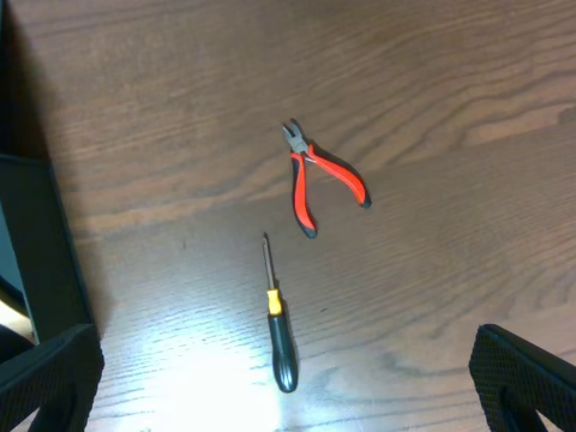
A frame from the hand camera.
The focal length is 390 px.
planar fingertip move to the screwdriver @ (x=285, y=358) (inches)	right: 0.0; down: 8.1
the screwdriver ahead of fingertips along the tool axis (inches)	8.2
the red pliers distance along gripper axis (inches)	11.2
